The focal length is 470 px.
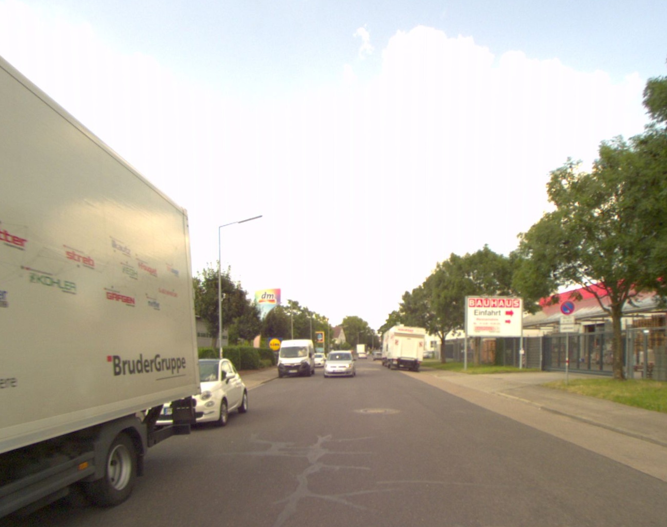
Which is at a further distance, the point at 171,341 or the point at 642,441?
the point at 642,441

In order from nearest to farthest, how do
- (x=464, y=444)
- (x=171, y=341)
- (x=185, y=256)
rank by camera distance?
(x=171, y=341), (x=185, y=256), (x=464, y=444)

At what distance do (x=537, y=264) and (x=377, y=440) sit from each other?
14.1 m

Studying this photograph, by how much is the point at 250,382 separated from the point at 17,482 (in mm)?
22367

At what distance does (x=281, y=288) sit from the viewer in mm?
51969

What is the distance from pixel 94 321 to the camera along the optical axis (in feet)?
14.3

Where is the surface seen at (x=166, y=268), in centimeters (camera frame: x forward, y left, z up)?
(632, 219, -10)

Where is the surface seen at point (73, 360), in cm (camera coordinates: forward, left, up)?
(392, 220, -83)

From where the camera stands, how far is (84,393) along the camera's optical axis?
13.2 ft

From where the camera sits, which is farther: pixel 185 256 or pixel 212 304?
pixel 212 304

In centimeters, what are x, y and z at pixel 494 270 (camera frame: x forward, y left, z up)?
(3531, -1193, -64)

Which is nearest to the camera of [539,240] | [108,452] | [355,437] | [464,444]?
[108,452]

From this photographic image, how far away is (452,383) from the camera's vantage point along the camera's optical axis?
23.0 meters

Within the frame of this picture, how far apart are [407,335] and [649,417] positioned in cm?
2760

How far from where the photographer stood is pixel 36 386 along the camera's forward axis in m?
3.43

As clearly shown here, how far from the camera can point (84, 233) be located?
4.51 m

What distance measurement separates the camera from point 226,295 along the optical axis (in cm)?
3109

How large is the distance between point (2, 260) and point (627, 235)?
19.1m

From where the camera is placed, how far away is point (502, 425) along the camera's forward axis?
9864 millimetres

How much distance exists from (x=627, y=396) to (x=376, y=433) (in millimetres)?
10005

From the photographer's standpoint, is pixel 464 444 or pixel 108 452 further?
pixel 464 444

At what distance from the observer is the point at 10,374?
3193 millimetres

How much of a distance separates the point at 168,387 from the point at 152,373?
49 cm
